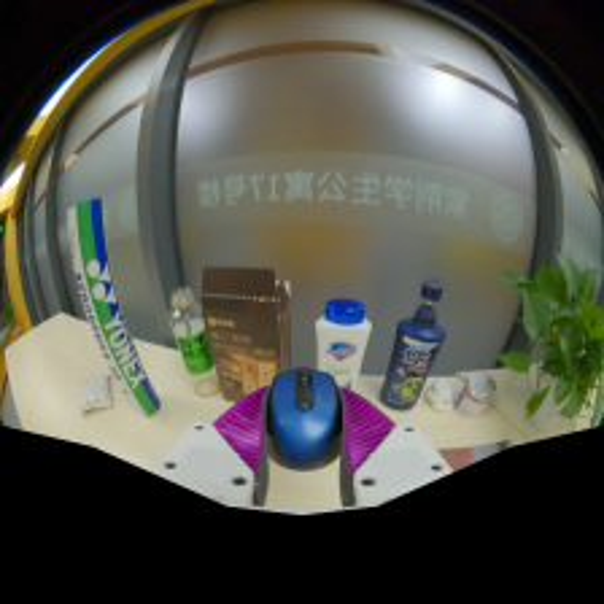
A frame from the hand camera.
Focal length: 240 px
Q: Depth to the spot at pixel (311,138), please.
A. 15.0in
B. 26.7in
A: A. 15.0in
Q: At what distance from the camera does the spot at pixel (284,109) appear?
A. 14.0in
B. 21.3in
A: A. 14.0in
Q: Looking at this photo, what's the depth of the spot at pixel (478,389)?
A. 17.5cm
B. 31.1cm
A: B. 31.1cm
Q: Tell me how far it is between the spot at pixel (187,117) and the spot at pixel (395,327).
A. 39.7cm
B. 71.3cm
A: B. 71.3cm
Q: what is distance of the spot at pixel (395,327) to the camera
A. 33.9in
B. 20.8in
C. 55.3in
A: B. 20.8in
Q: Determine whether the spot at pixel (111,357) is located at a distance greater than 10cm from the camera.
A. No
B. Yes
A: B. Yes
